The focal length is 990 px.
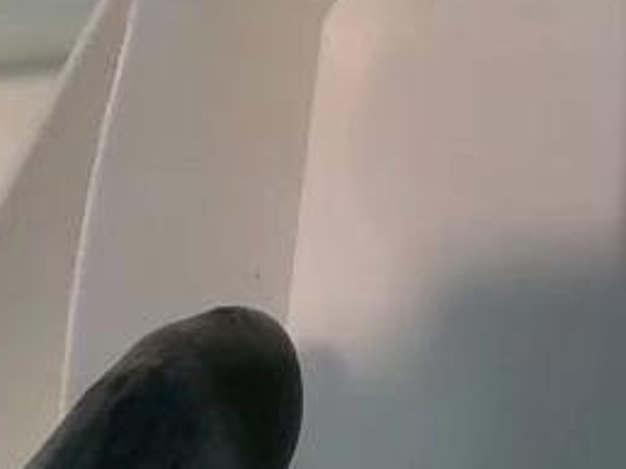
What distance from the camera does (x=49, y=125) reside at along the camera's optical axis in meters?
0.14

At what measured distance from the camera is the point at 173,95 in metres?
0.13

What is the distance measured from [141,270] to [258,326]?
0.03 meters

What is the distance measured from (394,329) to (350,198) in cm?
2.0

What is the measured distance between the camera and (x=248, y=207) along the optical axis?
0.14m

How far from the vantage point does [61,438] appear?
0.249ft

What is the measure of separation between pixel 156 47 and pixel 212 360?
5.6 cm

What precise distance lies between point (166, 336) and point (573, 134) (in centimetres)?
5.3

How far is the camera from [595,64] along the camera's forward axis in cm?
11.3

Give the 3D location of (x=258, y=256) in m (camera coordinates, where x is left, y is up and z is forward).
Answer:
(0.007, -0.003, 0.136)

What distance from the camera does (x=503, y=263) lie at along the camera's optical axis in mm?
117

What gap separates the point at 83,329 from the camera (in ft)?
0.40

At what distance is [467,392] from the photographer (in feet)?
0.39

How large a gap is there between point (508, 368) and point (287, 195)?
0.135 feet

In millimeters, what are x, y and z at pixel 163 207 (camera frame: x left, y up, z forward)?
(19, 3, 129)

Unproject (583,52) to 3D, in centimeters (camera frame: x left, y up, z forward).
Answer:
(-3.2, 2.2, 11.5)

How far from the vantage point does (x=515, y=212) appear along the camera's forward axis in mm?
117
